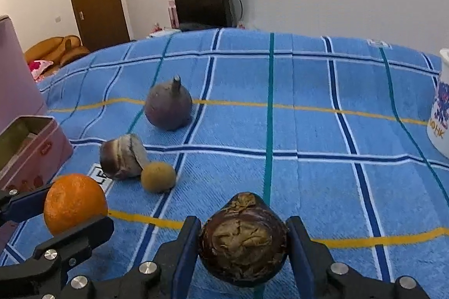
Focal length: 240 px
For the stem seen at [169, 107], the width is 0.051 metres.
The distance from the camera to the dark brown-purple fruit seen at [243, 240] is 0.097 metres.
The depth of the cut dark chunk seen at [122, 156] is 0.175 metres.
From where the picture was taken, the stem seen at [169, 107] is about 0.221 metres away.
